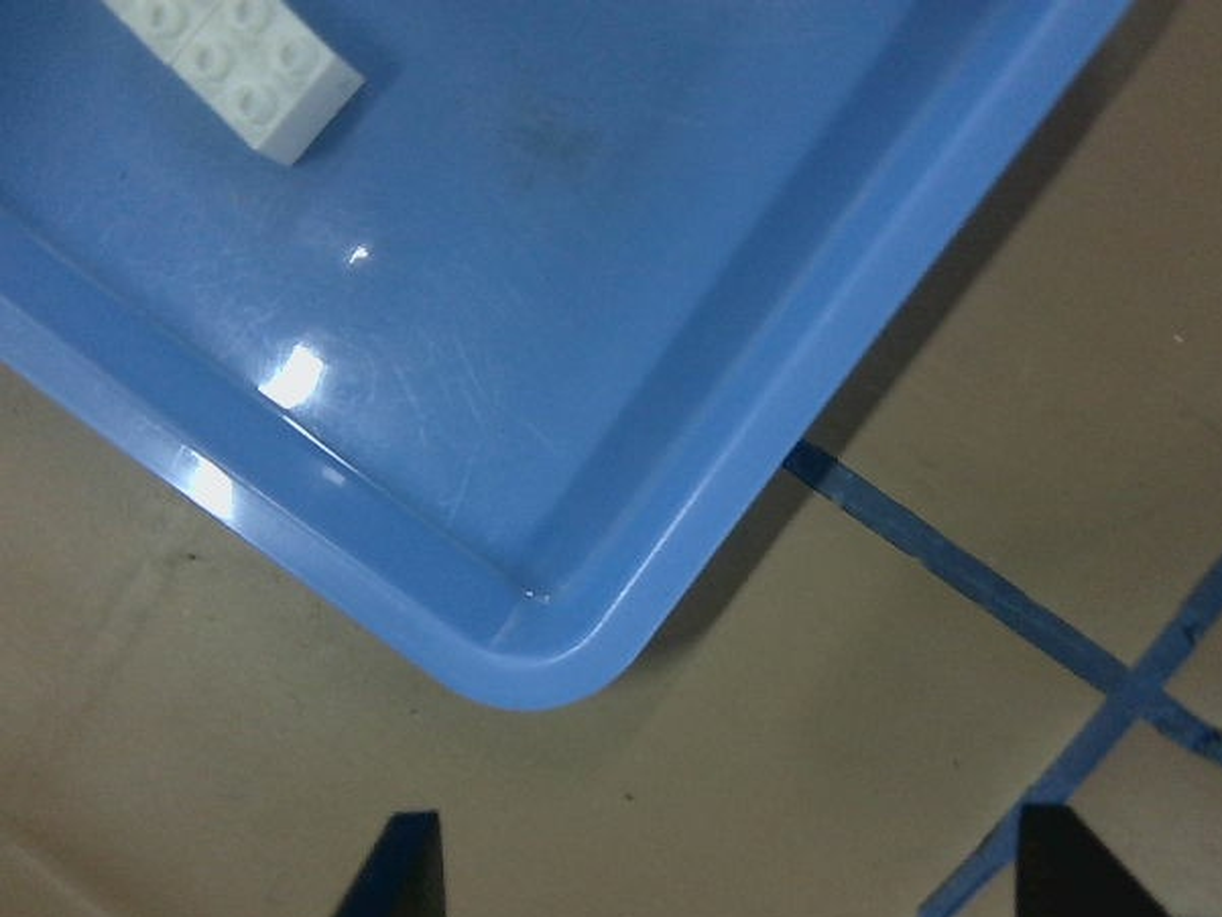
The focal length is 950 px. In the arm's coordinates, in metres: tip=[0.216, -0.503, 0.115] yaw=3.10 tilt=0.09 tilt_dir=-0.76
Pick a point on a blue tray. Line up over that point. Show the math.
Blue tray: pixel (484, 360)
Where the gripper would land: (724, 662)
Offset right in the picture ≈ -0.068 m
Offset up in the picture ≈ 0.089 m
Picture right, in the arm's axes = (cos(yaw), sin(yaw)) = (cos(3.10), sin(3.10)) = (-0.999, 0.042)
Picture up, in the arm's axes = (-sin(yaw), cos(yaw)) = (-0.042, -0.999)
Move = offset right × picture right + offset up × picture up = -0.068 × (-0.999, 0.042) + 0.089 × (-0.042, -0.999) = (0.064, -0.092) m
Goal = tip + move = (0.216, -0.503) + (0.064, -0.092) = (0.280, -0.595) m
Distance to move = √(0.064² + (-0.092)²) = 0.112 m
Lined up to begin with (within 0.02 m)? 0.112 ≥ 0.02, so no
